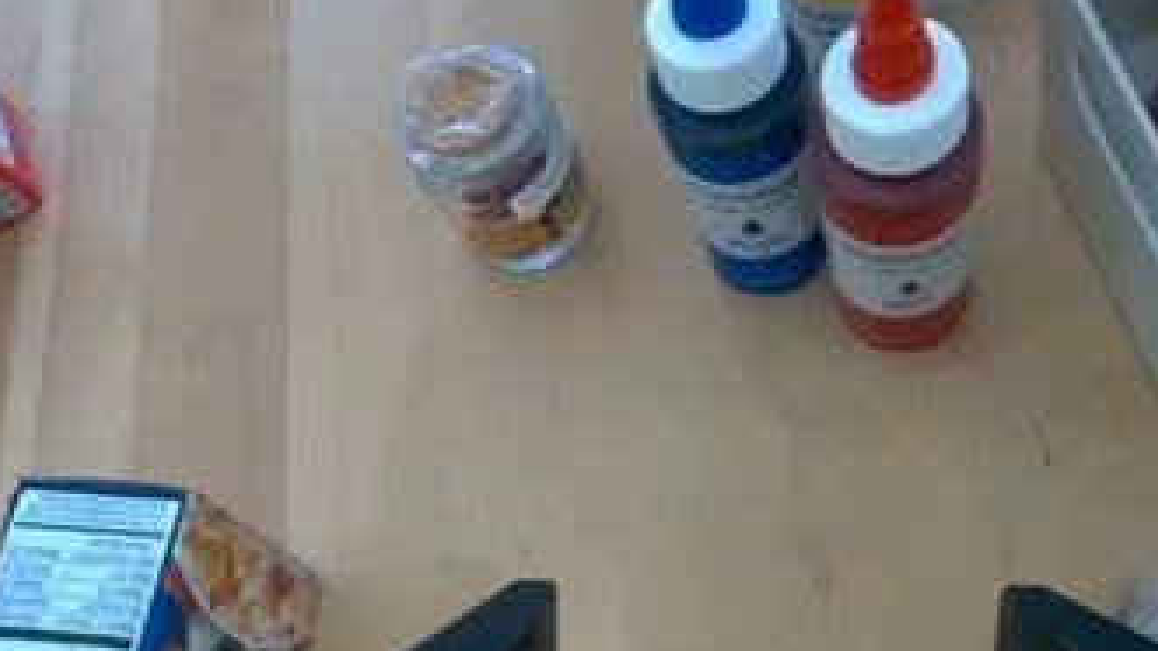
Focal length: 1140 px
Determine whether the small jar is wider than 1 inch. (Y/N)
Y.

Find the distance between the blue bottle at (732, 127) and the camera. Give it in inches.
9.2 inches.

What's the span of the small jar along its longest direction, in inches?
2.5 inches.

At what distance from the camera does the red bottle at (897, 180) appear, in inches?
8.7 inches.

